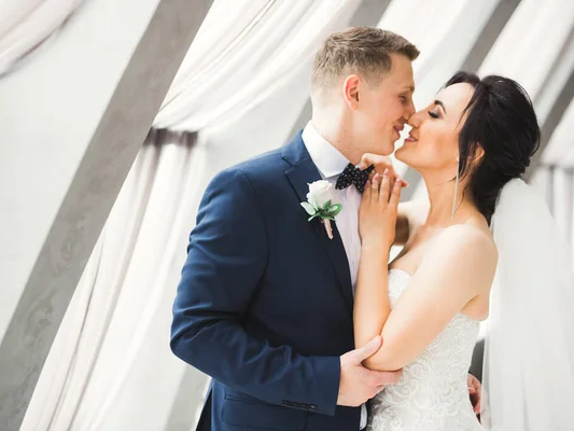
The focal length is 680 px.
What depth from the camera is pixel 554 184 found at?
6444 millimetres

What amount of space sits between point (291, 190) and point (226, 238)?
285 mm

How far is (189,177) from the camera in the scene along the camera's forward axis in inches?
137

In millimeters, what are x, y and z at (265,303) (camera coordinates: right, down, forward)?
(-65, 263, 2046)

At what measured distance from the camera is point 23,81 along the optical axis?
281cm

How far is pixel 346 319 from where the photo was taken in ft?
6.91

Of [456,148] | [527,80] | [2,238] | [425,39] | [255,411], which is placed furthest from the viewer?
[527,80]

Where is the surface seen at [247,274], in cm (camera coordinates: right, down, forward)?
(-12, 17, 198)

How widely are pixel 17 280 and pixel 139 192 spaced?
0.71m

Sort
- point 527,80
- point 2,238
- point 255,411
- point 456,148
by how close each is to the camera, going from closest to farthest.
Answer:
point 255,411 → point 456,148 → point 2,238 → point 527,80

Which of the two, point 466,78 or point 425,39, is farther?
point 425,39

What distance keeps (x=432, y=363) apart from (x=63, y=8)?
1.88m

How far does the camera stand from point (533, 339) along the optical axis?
2338 millimetres

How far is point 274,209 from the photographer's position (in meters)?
2.06

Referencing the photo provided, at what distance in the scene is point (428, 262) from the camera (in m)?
2.17

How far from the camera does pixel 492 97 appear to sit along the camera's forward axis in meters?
2.34

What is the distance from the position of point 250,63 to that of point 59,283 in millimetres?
1291

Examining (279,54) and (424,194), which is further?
(424,194)

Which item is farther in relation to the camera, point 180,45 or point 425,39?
point 425,39

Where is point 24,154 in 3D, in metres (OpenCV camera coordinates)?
(-1.11, -0.26, 2.89)

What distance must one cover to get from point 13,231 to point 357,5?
1929mm

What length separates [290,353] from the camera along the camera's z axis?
6.44ft

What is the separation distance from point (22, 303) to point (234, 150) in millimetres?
1398
